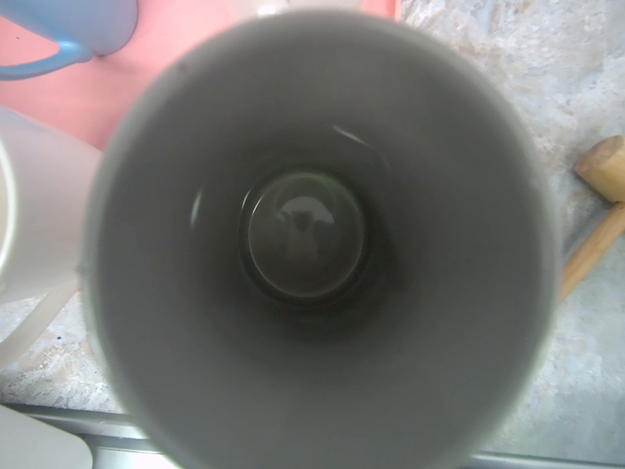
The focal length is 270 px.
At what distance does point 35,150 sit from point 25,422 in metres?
0.202

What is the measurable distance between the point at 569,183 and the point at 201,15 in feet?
0.942

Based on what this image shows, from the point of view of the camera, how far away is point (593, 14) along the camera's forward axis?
7.55 inches

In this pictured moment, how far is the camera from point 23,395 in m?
0.199

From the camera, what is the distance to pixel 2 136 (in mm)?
93

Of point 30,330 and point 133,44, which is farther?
point 133,44

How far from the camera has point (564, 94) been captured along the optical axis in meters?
0.193

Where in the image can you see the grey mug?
(316, 244)

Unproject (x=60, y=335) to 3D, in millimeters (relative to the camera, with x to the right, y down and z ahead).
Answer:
(-191, 72, 198)

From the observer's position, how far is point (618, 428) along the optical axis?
0.643 ft

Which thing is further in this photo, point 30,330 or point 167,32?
point 167,32

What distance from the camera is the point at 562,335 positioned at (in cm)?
19.5

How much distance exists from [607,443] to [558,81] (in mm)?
245

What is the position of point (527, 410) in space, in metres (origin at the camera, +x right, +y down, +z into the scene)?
(0.156, 0.119, 0.196)

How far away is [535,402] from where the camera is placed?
196 millimetres

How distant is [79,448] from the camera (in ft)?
0.619

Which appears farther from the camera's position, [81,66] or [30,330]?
[81,66]
